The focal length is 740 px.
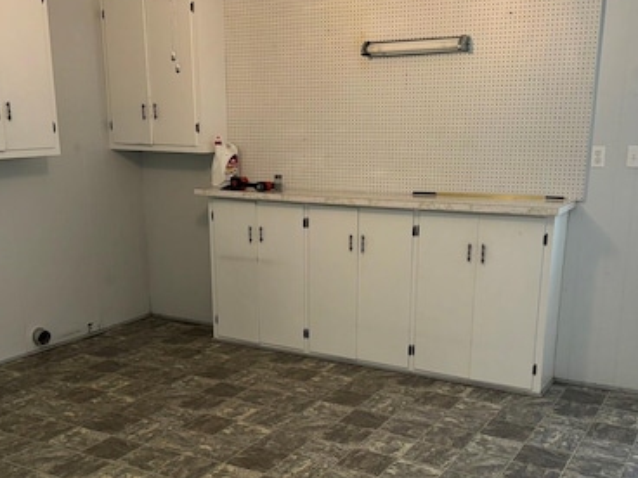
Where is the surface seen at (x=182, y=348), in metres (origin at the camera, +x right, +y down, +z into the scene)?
(-0.93, 0.75, 4.99)

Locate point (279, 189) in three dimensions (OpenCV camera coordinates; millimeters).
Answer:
(-266, -329, 5063)

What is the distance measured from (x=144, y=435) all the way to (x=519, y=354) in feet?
6.80

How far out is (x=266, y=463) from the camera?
3.28 metres

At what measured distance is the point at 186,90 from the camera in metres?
4.96

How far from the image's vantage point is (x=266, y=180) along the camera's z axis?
5.15m

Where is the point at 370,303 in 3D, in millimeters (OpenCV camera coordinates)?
(313, 401, 4520)

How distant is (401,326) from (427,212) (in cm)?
71

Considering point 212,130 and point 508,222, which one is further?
point 212,130

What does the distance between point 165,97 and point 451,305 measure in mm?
2364

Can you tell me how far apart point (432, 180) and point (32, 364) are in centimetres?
279

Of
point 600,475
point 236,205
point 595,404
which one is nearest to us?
point 600,475

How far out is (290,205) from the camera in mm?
4705

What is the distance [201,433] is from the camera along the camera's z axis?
3.60m

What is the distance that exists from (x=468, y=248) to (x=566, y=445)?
1.21 meters

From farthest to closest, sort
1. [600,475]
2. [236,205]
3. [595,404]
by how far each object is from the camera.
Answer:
[236,205] → [595,404] → [600,475]

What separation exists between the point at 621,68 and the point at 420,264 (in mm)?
1474

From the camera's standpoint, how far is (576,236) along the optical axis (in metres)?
4.19

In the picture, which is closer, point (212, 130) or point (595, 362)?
point (595, 362)

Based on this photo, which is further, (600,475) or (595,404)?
(595,404)

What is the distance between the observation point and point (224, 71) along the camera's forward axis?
5.15 metres

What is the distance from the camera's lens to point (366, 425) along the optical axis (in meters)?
3.71

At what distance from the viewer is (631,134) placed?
4023 millimetres
